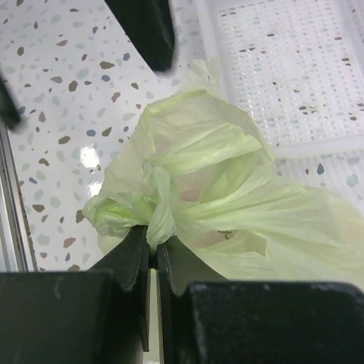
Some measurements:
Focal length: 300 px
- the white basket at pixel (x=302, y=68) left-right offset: Right: 22 cm
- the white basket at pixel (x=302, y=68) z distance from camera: 45 cm
